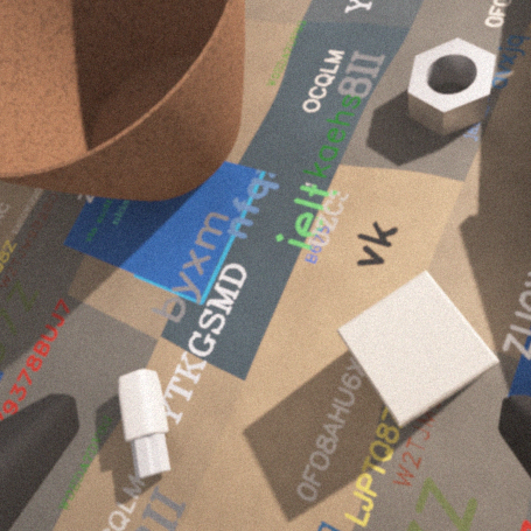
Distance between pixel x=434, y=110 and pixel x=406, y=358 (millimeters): 109
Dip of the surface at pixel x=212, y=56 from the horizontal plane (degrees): 75
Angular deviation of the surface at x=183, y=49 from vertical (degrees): 26
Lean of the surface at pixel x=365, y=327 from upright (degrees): 90
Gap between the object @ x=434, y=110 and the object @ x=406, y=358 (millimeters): 74
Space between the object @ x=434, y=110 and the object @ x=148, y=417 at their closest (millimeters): 162
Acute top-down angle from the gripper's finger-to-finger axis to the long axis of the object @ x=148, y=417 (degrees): 73
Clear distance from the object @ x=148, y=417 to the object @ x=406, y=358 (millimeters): 84
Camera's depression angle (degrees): 63
